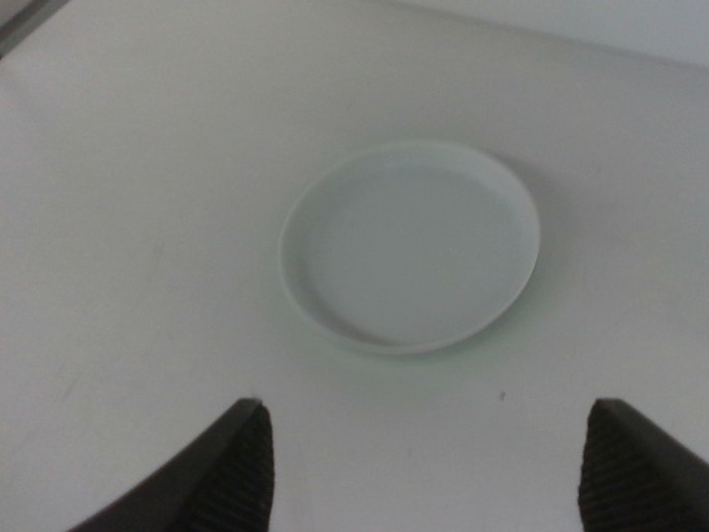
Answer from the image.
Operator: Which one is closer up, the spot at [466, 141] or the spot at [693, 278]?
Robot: the spot at [693, 278]
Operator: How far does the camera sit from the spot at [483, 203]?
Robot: 49.7 cm
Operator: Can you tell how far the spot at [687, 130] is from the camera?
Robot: 50.9 cm
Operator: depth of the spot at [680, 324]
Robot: 41.9 cm
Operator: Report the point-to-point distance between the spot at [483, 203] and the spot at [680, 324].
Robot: 16.0 cm
